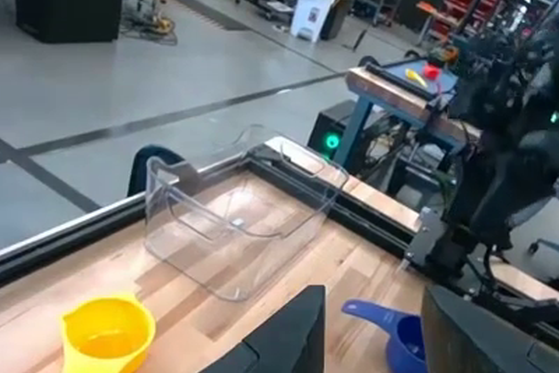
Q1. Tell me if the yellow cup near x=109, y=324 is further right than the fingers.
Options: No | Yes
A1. No

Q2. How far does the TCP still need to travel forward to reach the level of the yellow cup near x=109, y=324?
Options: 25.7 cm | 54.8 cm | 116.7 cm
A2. 25.7 cm

